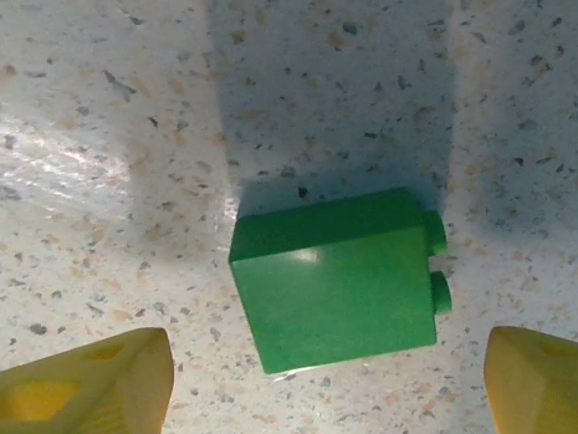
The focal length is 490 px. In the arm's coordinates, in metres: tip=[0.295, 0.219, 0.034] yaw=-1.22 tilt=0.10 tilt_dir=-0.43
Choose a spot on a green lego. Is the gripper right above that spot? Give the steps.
Green lego: pixel (338, 279)
Going straight down, the gripper lands at: (325, 325)
Gap right in the image: about 0.002 m
Gap up in the image: about 0.012 m
Image right, in the arm's axes = (cos(yaw), sin(yaw)) = (cos(-1.22), sin(-1.22)) = (0.344, -0.939)
Image up, in the arm's axes = (-sin(yaw), cos(yaw)) = (0.939, 0.344)
Move = gap right * image right + gap up * image up = 0.002 * (0.344, -0.939) + 0.012 * (0.939, 0.344) = (0.012, 0.002) m
Target = tip + move = (0.295, 0.219) + (0.012, 0.002) = (0.307, 0.221) m
Length of the move = sqrt(0.012^2 + 0.002^2) = 0.012 m
Lined up (within 0.02 m)? 0.012 < 0.02, so yes
